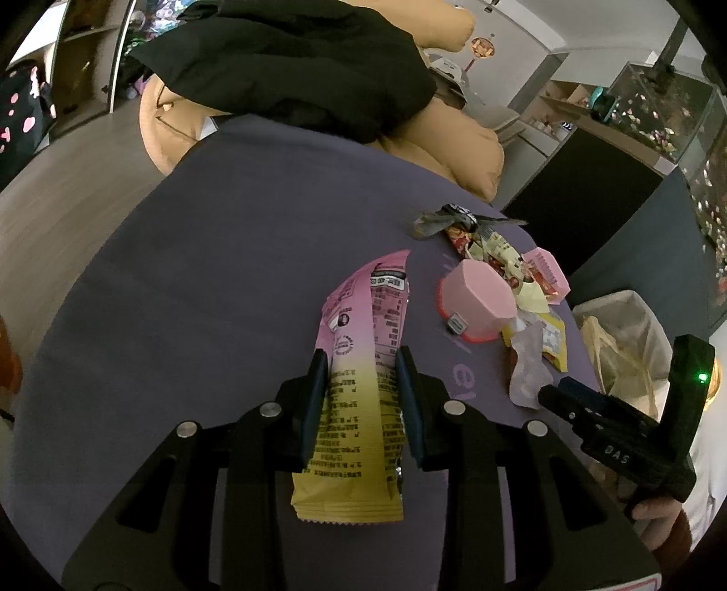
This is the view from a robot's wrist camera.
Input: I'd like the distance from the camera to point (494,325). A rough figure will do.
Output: 194 mm
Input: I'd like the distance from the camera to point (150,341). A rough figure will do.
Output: 109 mm
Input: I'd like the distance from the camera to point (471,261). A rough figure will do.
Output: 216 mm
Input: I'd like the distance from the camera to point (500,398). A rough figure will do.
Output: 183 mm
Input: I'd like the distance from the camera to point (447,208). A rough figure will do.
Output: 267 mm
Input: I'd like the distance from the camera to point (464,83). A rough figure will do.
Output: 1923 mm
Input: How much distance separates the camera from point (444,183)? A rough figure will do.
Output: 397 mm
